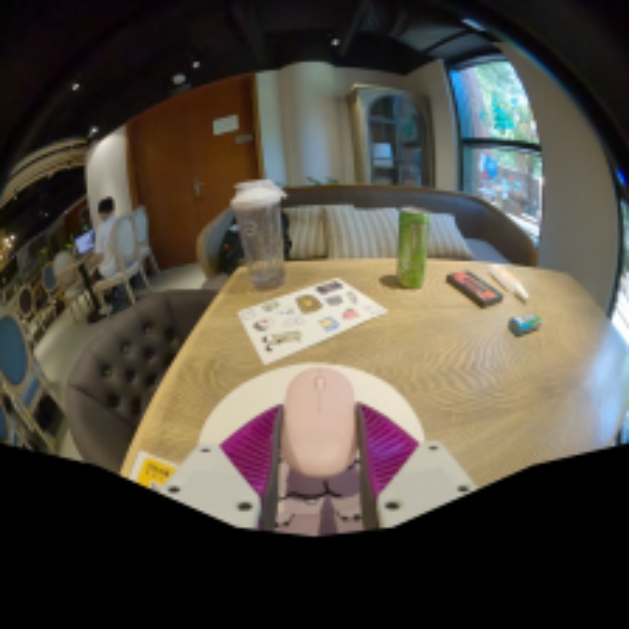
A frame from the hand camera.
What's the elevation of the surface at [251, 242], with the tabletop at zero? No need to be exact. 0.11 meters.
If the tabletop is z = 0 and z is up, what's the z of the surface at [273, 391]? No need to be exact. 0.00 meters.
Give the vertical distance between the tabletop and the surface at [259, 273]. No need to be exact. 0.04 meters.
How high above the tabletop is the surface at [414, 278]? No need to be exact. 0.02 meters.
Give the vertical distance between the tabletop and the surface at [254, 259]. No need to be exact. 0.07 meters.
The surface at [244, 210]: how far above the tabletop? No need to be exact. 0.17 meters.
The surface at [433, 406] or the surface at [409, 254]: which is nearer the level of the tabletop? The surface at [433, 406].
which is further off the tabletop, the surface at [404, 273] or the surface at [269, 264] The surface at [269, 264].
